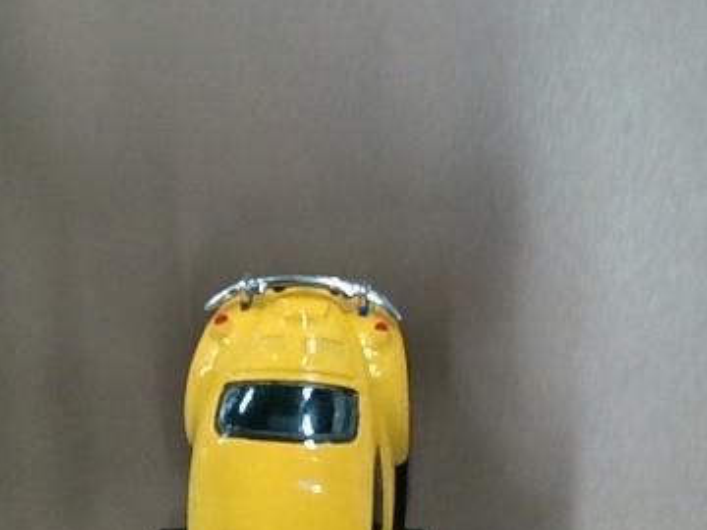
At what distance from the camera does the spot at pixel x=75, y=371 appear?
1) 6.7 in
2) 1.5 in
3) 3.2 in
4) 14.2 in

1

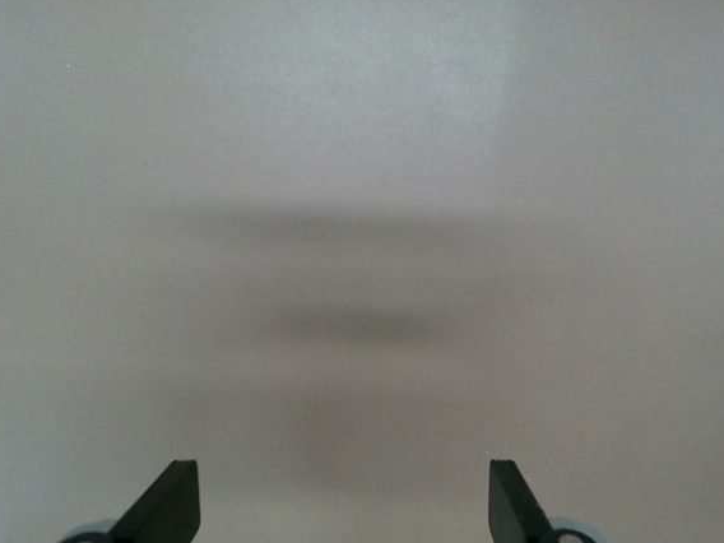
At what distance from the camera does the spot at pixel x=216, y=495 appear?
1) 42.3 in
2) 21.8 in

2

